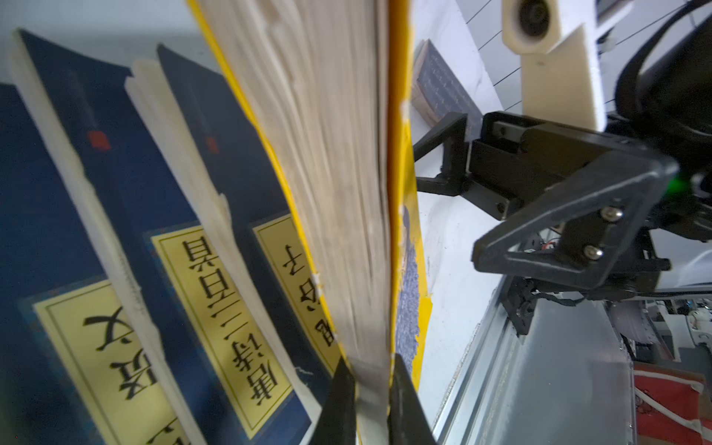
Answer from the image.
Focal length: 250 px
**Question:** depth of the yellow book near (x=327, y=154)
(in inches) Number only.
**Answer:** 2.1

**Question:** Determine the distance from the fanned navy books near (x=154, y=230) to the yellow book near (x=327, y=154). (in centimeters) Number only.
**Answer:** 9.5

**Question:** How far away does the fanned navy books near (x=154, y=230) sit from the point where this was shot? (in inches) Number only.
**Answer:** 4.1

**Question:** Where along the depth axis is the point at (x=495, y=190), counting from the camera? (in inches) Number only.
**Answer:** 7.6

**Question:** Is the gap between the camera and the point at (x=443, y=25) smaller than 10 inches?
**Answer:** nope

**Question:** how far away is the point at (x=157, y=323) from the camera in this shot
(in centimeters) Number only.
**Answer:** 9.7

